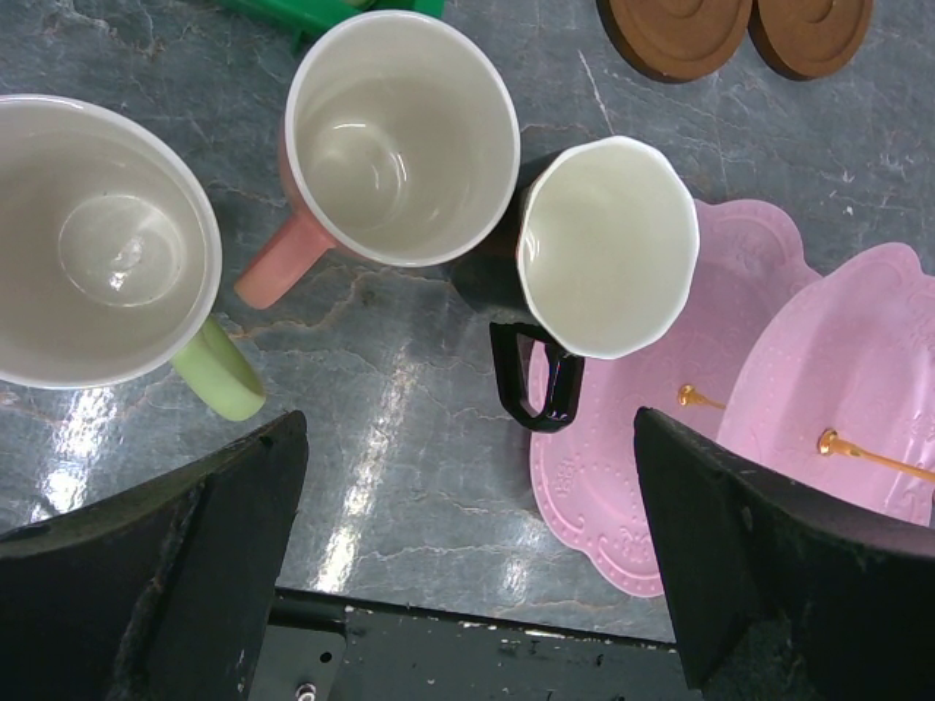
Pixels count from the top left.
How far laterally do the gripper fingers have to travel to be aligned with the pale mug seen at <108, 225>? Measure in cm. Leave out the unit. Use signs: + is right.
-15.4
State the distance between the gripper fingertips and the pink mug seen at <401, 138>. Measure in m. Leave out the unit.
0.179
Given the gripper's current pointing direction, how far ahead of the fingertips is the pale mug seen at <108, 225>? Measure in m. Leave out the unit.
0.116
